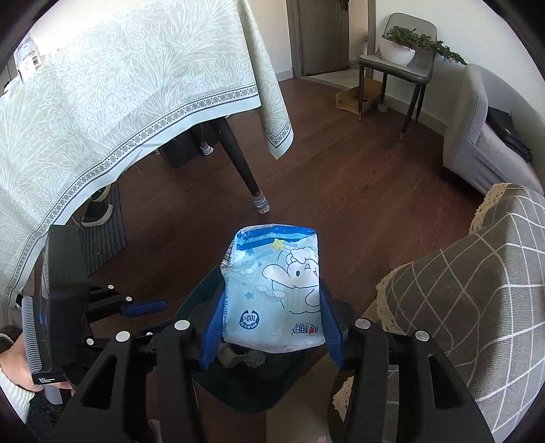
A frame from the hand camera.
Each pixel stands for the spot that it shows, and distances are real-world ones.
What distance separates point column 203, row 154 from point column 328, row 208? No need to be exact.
~0.73 m
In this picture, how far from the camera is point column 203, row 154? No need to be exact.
~1.05 m
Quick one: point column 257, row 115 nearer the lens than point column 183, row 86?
no
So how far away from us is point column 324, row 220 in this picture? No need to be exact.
~0.73 m
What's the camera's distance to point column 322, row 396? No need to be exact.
~0.41 m
